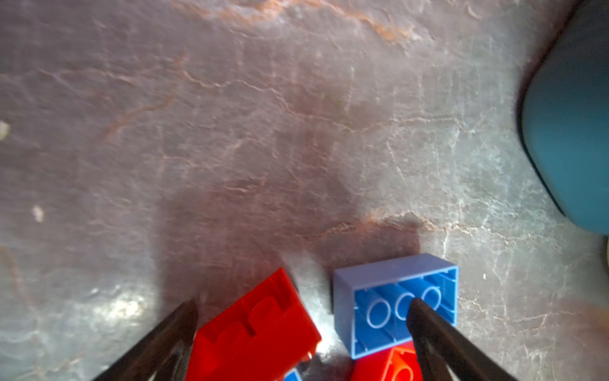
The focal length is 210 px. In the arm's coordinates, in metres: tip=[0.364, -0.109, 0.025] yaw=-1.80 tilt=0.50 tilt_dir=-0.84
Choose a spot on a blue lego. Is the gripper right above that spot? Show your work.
Blue lego: at (377, 289)
Going straight down, the gripper lands at: (300, 312)
Gap right in the image ≈ 0.042 m
Gap up in the image ≈ 0.002 m
Image right, in the arm's axes = (cos(yaw), sin(yaw)) = (cos(-1.80), sin(-1.80)) = (-0.227, -0.974)
Image up, in the arm's axes = (-sin(yaw), cos(yaw)) = (0.974, -0.227)
Move = gap right * image right + gap up * image up = 0.042 * (-0.227, -0.974) + 0.002 * (0.974, -0.227) = (-0.008, -0.041) m
Target = tip + move = (0.364, -0.109) + (-0.008, -0.041) = (0.356, -0.150) m
Length of the move = sqrt((-0.008)^2 + (-0.041)^2) = 0.042 m
Lined up (within 0.02 m)? 0.042 >= 0.02, so no
